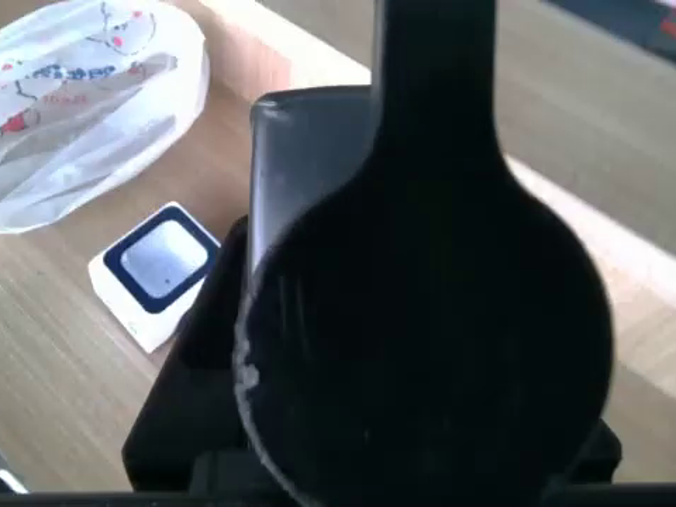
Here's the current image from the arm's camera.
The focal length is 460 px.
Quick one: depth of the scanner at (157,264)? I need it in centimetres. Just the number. 42.2
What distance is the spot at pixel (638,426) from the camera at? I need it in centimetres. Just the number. 50.5
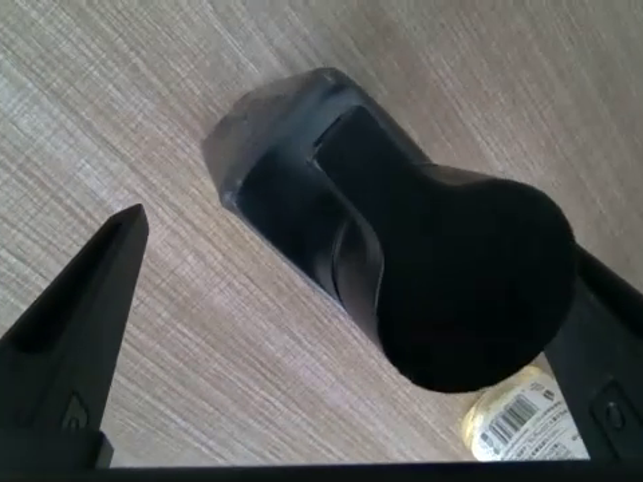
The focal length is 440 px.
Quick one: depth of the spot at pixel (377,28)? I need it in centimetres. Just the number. 18.1
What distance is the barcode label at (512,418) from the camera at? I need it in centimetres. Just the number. 22.5
